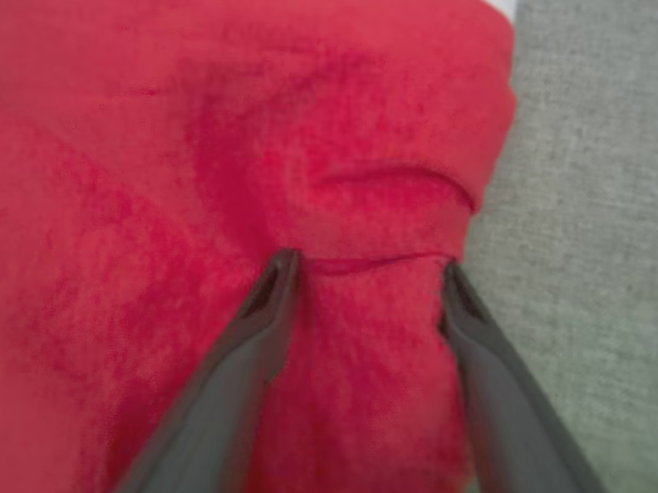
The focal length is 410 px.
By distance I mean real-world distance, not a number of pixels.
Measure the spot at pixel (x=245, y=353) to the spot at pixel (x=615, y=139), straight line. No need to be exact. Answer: ~98 millimeters
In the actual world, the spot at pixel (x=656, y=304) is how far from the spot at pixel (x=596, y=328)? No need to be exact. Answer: ~14 millimeters
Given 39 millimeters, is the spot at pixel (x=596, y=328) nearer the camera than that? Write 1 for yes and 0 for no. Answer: 0
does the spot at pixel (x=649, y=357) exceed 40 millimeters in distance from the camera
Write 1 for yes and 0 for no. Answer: 1
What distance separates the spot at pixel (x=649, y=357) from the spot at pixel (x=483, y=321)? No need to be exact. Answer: ~39 millimeters
